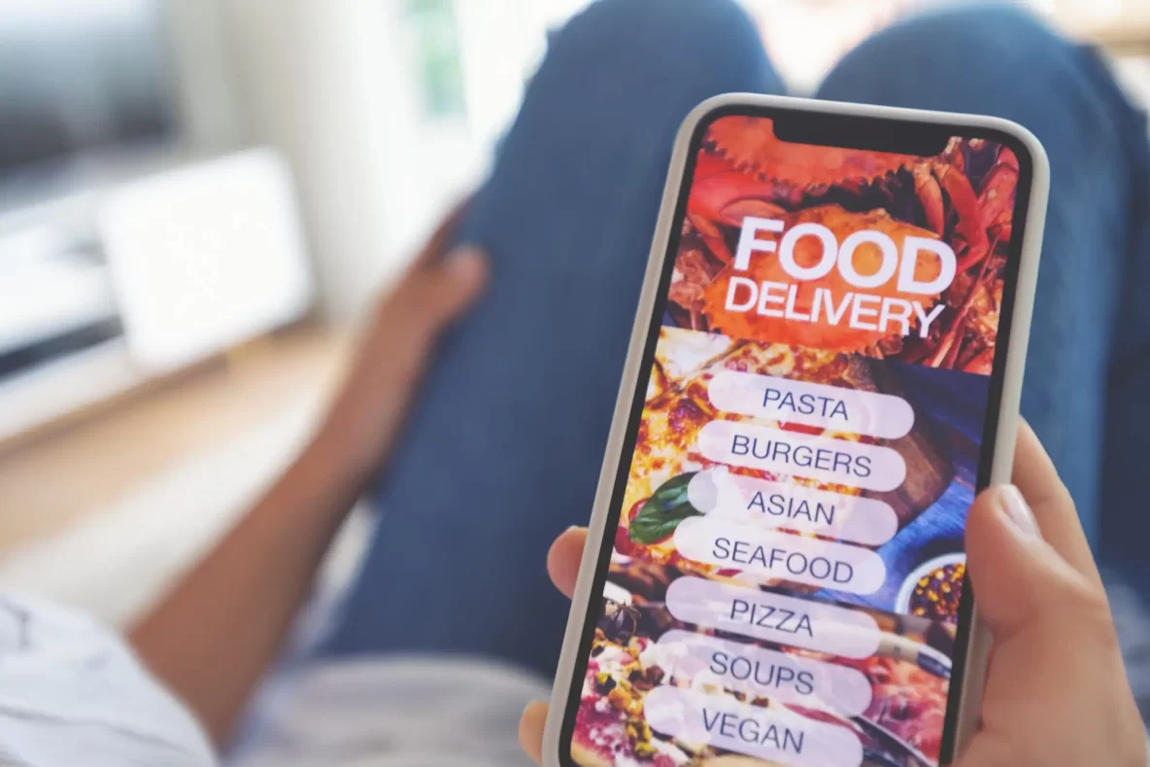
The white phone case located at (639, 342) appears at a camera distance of 11.1 in.
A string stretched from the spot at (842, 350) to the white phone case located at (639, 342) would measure 1.6 in.
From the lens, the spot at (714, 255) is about 11.0 in away.
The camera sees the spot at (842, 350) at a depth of 10.5 in.
